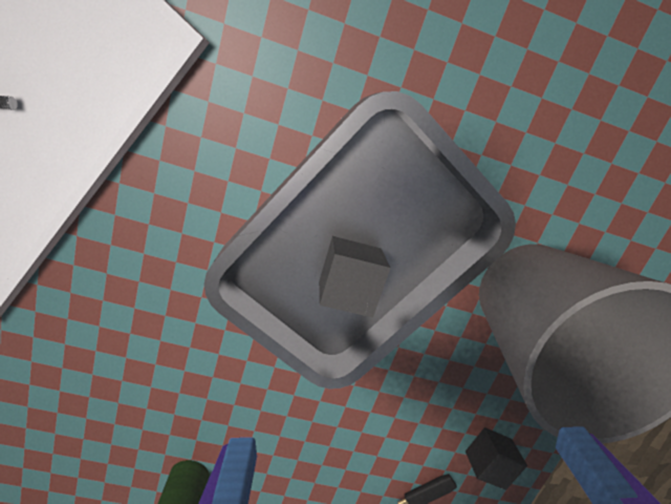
Input: Does the camera see the cylinder at (185, 483) at a greater distance than the tray at (369, 208)?
Output: Yes.
Input: Could you check which is nearer to the camera, the cup at (591, 350) or the plug at (430, 490)?
Output: Pretty sure it's the cup.
Input: the block at (352, 276) or the surface at (445, 408) nearer to camera
Output: The closer one is the block at (352, 276).
Input: Which one is farther, camera-wise: the surface at (526, 245) or the surface at (307, 179)?
Output: The surface at (526, 245) is the more distant one.
Input: How far is the plug at (430, 490) to the cylinder at (185, 483), in centimeters? Roughly is fine.
Output: About 16 centimetres, straight-line.
Input: depth of the surface at (518, 130)
[centimeters] Roughly is fine.
Output: The depth is 20 centimetres.
